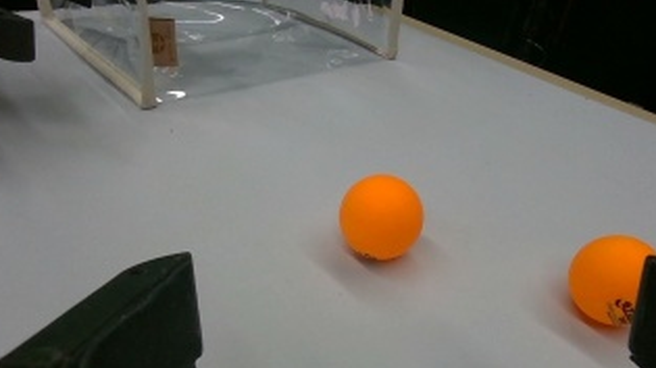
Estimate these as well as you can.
Prompt: The orange ball at <382, 206> — how wide is it in reality, in m? A rough figure will do.
Response: 0.04 metres

Prompt: Which one's further back, the orange ball at <382, 206> or the small tan label at <163, 44>?
Response: the small tan label

Prompt: In three-dimensional space, how far apart are the orange ball at <382, 206> and the small tan label at <163, 44>, in m? A rough figure will do.
Response: 0.21 metres

